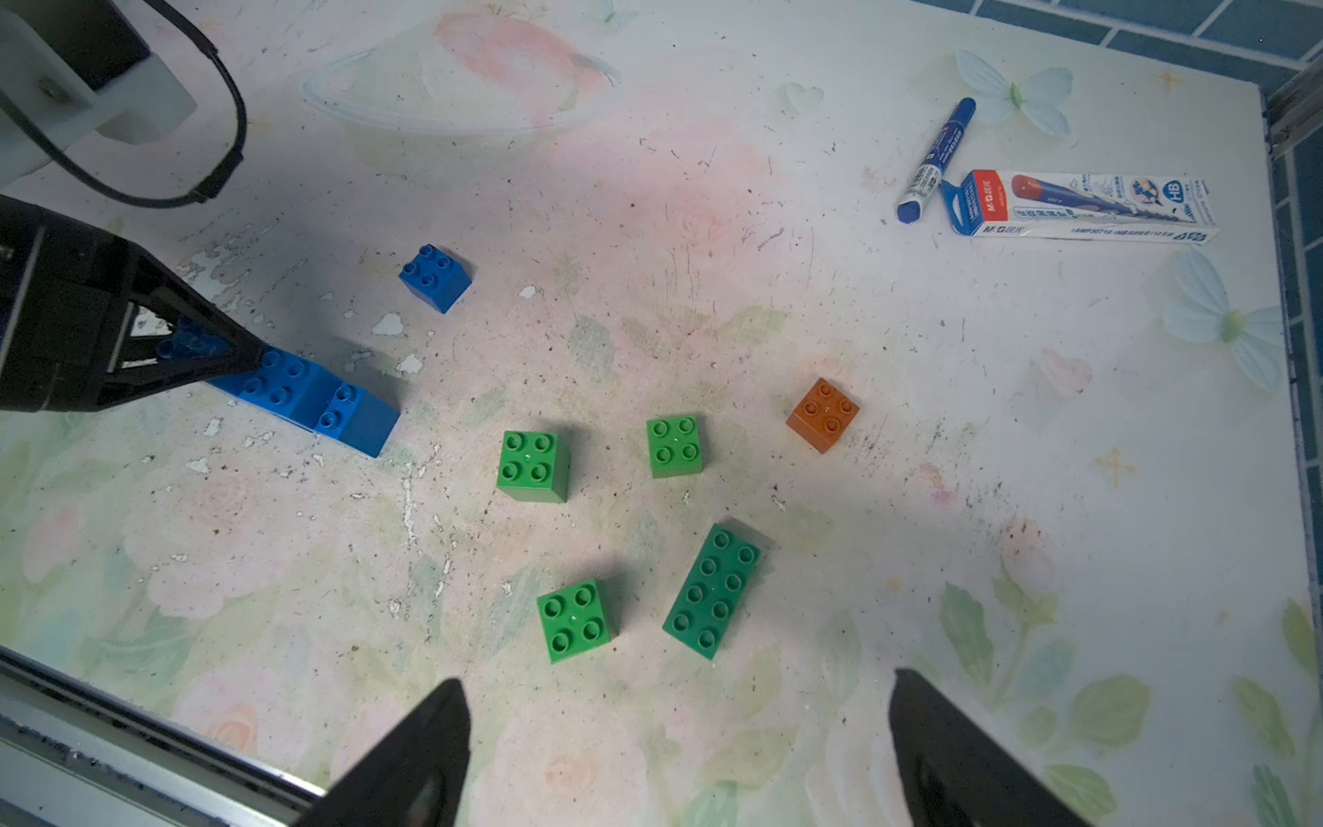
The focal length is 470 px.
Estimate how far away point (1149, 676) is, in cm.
26.8
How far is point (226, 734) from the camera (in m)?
0.257
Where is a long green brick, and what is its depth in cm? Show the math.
Pixel: (714, 590)
Endpoints: (686, 578), (739, 604)
Size in pixels = √((739 - 686)² + (604 - 578)²) = 59 px
Real size ≈ 3.2 cm
Depth = focal length · real size / size in pixels = 470 · 3.2 / 59 = 25.5 cm
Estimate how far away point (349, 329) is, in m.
0.333
